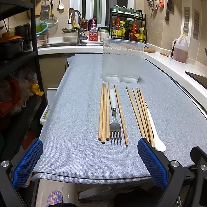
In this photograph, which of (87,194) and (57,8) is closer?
(87,194)

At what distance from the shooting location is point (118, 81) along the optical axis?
0.438 metres

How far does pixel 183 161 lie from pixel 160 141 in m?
0.068

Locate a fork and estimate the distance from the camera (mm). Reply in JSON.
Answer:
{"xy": [114, 122], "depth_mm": 256}

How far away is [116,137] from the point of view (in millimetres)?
224

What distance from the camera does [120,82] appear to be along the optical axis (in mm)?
439

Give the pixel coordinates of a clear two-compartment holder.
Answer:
(121, 62)

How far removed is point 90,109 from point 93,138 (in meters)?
0.089

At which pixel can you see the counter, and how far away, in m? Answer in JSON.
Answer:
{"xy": [75, 126], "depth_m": 0.237}

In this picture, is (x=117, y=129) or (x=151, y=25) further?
(x=151, y=25)

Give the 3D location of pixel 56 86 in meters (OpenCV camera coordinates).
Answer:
(-0.388, -0.149, 0.931)

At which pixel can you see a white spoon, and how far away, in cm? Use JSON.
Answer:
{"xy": [155, 134], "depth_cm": 23.2}

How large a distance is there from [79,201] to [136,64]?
0.911 metres

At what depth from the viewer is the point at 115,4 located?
108.2 cm

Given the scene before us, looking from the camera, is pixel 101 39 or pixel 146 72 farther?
pixel 101 39

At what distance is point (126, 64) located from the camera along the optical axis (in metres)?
0.410

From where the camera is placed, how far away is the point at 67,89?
0.364 m

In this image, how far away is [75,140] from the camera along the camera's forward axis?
0.208 m

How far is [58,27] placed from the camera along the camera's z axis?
1.098 metres

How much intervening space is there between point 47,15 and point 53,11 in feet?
0.282

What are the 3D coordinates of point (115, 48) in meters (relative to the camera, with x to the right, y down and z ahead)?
(0.045, -0.185, 0.368)
